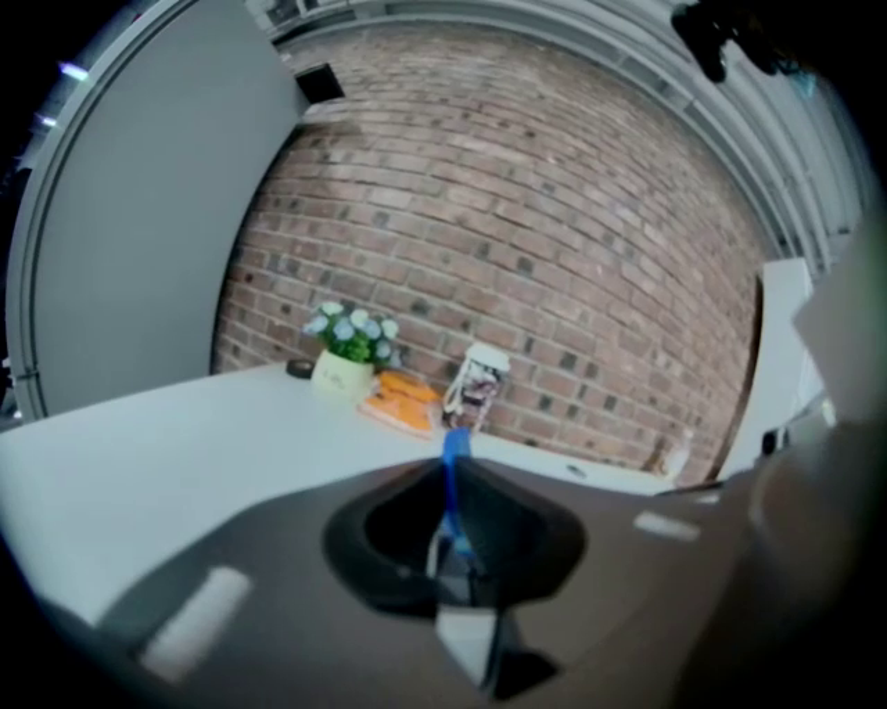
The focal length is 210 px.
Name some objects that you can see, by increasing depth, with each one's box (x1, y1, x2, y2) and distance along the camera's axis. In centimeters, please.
- potted artificial flower: [304, 302, 399, 399], 35.5 cm
- black tape roll: [286, 360, 315, 379], 38.4 cm

